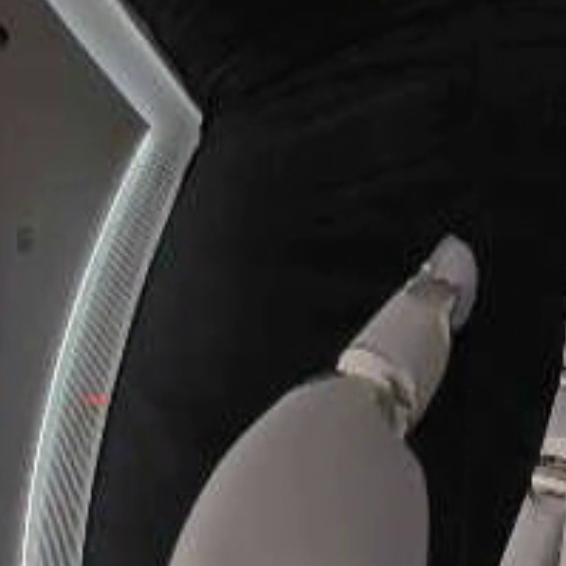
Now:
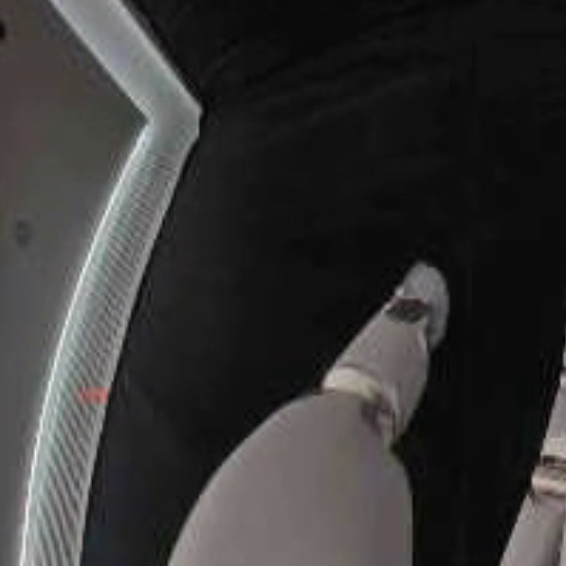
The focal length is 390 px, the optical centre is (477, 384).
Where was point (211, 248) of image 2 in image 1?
[213, 254]
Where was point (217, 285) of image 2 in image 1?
[219, 291]
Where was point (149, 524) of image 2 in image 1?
[151, 529]
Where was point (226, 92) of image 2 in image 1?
[227, 99]
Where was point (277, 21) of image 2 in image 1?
[278, 27]
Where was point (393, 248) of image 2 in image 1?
[395, 254]
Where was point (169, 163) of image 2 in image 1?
[170, 168]
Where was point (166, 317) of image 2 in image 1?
[168, 322]
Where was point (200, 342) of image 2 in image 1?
[202, 347]
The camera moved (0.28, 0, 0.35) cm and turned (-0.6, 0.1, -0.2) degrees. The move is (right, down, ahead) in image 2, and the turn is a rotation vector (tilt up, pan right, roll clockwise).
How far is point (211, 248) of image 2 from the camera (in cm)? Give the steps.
Match in image 1: (213, 254)
Lens distortion: too large to triangulate
Depth by eye ≈ 109.0 cm
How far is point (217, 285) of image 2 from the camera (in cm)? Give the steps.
Match in image 1: (219, 291)
Lens distortion: too large to triangulate
Depth by eye ≈ 102.7 cm
